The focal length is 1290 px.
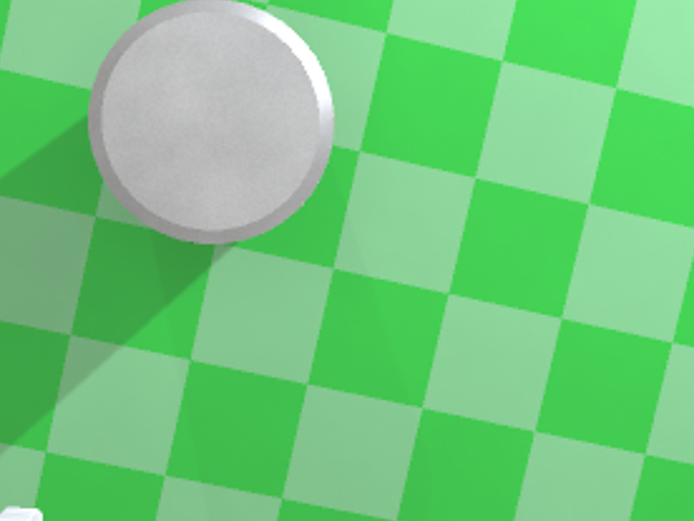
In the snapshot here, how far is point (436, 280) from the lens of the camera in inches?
18.75

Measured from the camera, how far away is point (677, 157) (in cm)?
47.9

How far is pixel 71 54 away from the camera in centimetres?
46.1

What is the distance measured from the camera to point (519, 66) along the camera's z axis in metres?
0.47

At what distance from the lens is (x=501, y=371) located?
48.1 centimetres

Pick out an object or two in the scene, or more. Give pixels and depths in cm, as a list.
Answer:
- can (209,122): 34.5 cm
